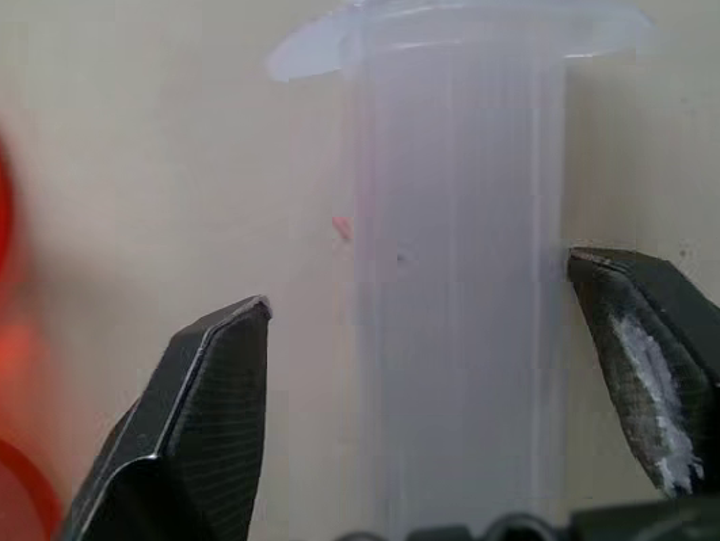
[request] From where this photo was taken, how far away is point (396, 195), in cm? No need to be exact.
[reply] 9 cm
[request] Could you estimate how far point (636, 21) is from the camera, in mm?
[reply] 94 mm
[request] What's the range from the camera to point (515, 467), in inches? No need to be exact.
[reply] 4 in
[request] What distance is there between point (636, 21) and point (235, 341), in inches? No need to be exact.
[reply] 3 in
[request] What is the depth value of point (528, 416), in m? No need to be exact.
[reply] 0.09 m
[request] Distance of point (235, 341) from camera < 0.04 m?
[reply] no
